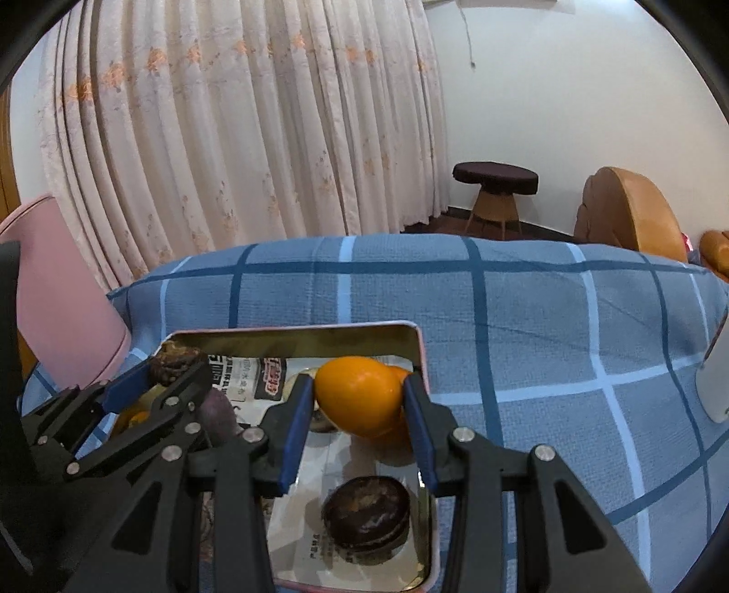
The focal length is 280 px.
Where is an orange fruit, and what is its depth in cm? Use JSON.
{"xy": [358, 396], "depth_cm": 10.6}
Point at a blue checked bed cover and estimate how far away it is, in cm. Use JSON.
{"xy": [547, 319], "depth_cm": 18.1}
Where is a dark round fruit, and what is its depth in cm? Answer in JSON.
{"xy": [367, 512], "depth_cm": 10.0}
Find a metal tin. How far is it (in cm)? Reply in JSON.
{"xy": [296, 336], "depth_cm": 18.8}
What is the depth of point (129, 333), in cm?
27.8
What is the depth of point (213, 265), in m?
0.259
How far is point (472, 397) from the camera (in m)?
0.170
